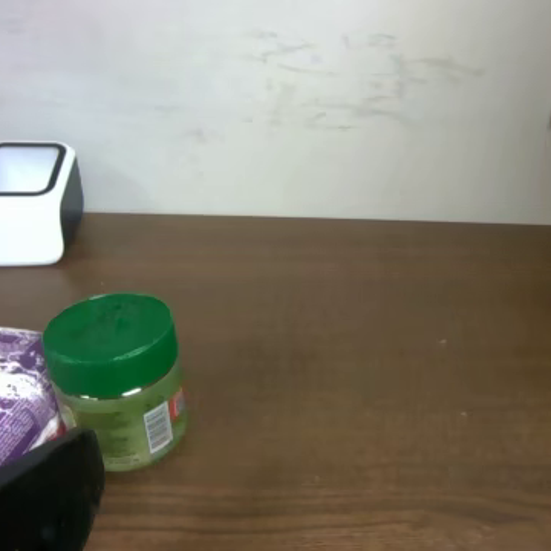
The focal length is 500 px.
The physical length of the green-capped jar comes to roughly 100 millimeters.
From the look of it, the green-capped jar is 261 millimeters from the camera.
